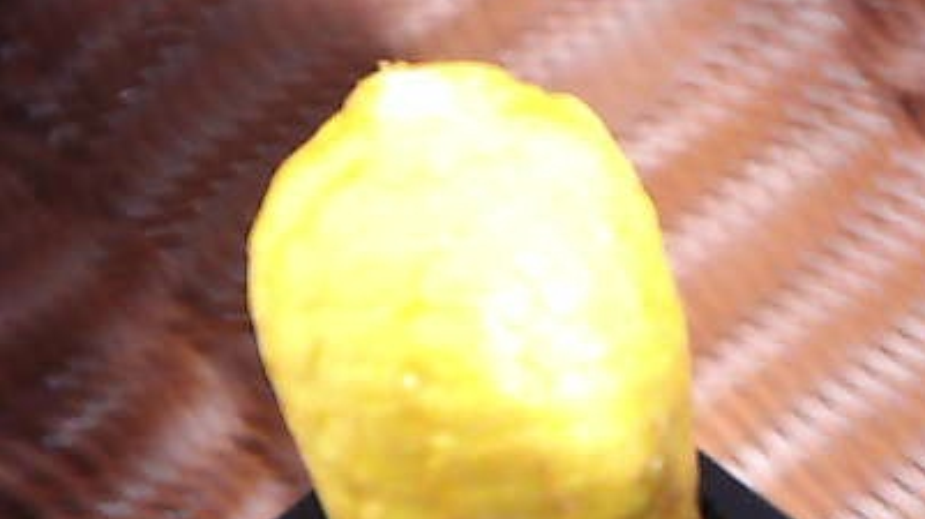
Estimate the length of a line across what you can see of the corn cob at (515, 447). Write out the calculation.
Physical size ≈ 4.0 cm
Endpoints: (307, 469), (690, 430)
Apparent size = √((690 − 307)² + (469 − 430)²) = 385 px
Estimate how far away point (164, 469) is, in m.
0.208
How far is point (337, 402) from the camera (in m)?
0.099
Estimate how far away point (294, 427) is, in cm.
10.6
